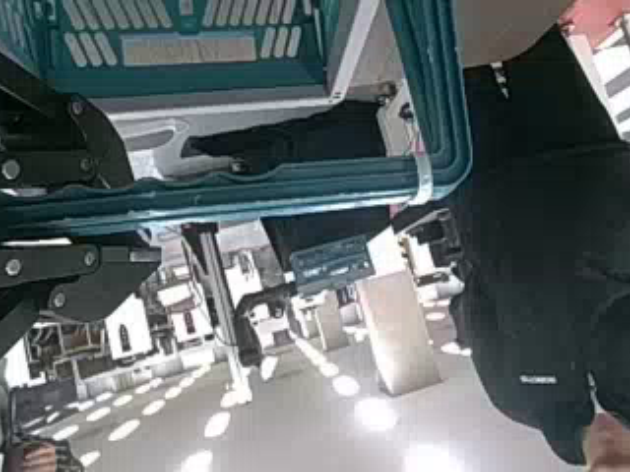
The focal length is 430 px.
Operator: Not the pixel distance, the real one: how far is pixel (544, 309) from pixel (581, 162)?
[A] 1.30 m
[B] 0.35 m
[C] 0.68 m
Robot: B
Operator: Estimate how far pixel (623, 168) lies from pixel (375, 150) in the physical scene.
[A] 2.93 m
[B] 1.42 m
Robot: B
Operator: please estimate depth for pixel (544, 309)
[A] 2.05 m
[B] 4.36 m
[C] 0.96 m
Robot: C
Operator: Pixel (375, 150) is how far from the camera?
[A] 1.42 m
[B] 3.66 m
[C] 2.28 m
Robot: C
